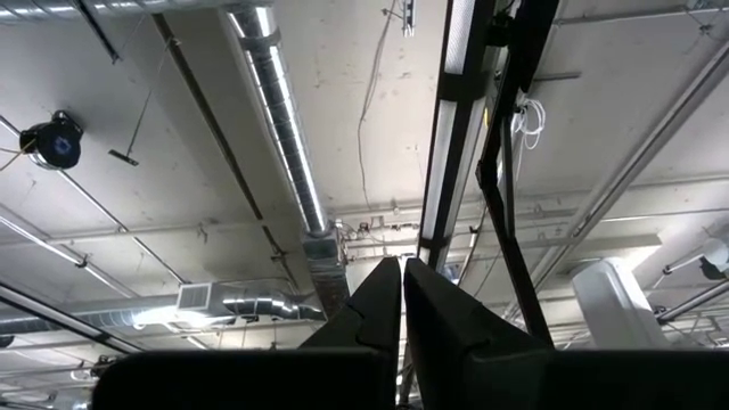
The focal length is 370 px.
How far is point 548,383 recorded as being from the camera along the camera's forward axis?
0.036 meters

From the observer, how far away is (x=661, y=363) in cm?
3.5

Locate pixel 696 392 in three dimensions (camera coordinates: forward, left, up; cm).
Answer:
(3.6, -3.2, -1.8)

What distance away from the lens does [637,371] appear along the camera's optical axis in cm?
3.5

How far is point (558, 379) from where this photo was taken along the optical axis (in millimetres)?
35

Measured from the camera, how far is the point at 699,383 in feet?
0.116

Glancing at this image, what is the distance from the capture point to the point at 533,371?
0.123 ft

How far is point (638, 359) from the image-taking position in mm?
34

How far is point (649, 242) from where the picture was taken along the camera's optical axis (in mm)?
2847

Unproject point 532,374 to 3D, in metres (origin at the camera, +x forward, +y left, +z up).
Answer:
(0.038, -0.017, -0.017)

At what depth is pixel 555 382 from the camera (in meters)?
0.035
